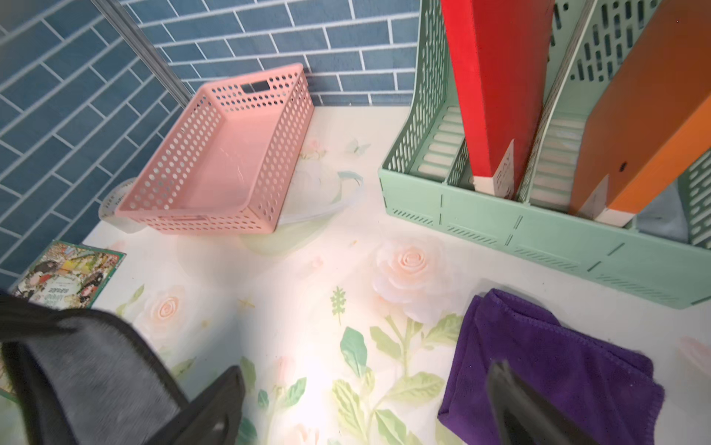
**Question:** Is the purple cloth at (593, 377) inside 60 centimetres of the manipulator's finger tips? Return a boolean.
**Answer:** true

